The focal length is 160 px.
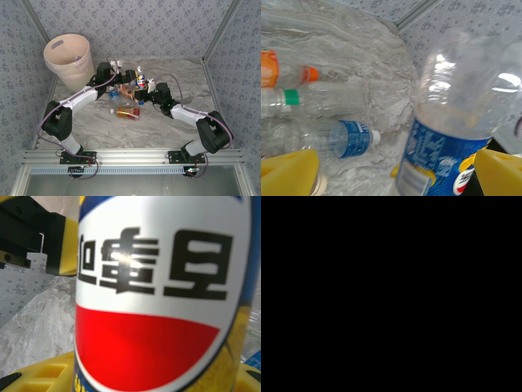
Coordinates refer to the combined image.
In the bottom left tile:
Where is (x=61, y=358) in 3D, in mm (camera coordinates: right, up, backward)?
(-34, -31, -77)

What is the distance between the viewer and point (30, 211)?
13.9 centimetres

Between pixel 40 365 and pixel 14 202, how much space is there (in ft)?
0.42

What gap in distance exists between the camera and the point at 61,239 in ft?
0.52

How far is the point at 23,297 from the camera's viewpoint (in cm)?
62.6

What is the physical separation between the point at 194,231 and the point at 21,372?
0.08 m

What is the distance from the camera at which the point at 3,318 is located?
1.958 feet

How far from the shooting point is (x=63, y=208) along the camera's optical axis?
0.32 meters

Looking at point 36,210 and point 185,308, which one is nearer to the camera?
point 185,308

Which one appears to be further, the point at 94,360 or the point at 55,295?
the point at 55,295

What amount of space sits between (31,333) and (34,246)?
38.4 centimetres

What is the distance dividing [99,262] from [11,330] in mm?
599

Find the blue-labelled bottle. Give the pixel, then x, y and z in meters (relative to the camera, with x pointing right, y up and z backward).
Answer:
(159, 298), at (0.009, -0.001, -0.049)

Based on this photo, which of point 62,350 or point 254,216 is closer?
point 254,216

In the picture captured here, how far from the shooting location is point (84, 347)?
2.31 inches

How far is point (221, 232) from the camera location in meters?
0.05

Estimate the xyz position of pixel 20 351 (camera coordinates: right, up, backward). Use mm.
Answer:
(-289, -151, -412)

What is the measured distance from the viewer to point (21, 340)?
1.457 ft
